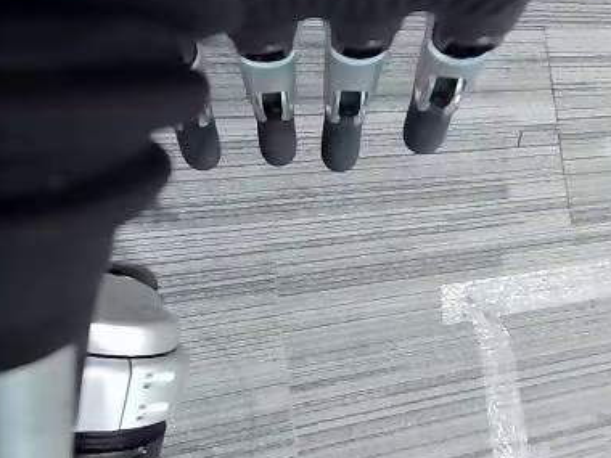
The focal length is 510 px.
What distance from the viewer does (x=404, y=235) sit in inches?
27.06

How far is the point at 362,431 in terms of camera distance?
62.4 cm

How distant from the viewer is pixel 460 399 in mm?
666

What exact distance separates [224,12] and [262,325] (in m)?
0.568

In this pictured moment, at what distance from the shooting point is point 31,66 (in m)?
0.050

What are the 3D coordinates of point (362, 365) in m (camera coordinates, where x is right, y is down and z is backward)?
(0.070, 0.169, -0.634)

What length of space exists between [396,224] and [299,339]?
20.3 cm

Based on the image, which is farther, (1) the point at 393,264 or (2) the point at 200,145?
(1) the point at 393,264

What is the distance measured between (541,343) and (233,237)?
0.438 m

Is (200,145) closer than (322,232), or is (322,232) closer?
(200,145)

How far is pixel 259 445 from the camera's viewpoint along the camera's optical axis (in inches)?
23.18

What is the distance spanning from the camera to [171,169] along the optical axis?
0.072 m

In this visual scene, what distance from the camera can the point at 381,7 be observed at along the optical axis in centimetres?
8.9

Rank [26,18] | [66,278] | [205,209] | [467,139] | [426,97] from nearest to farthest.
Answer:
[26,18], [66,278], [426,97], [205,209], [467,139]

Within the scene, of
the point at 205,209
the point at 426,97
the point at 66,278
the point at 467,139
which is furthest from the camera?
the point at 467,139

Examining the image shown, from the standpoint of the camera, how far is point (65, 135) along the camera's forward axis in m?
0.056

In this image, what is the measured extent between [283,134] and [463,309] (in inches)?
22.37

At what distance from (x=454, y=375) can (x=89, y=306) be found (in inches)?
25.77

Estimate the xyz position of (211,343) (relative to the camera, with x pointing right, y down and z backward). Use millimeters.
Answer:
(-111, 134, -587)

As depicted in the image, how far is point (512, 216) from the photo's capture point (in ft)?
2.404

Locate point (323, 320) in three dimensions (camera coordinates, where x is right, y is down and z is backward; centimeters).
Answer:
(2.3, 11.5, -63.7)

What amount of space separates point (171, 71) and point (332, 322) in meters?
0.597

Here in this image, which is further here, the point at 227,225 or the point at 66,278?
the point at 227,225
